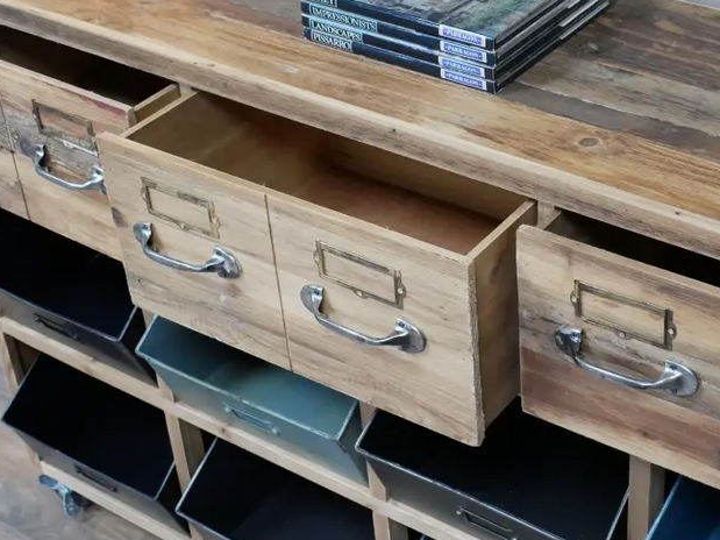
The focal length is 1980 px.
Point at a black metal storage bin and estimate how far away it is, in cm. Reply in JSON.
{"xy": [515, 489], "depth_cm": 188.6}
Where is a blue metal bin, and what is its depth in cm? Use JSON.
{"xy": [256, 397], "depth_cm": 202.4}
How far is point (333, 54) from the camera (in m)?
1.780
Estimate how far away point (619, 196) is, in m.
1.571
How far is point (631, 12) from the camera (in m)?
1.823
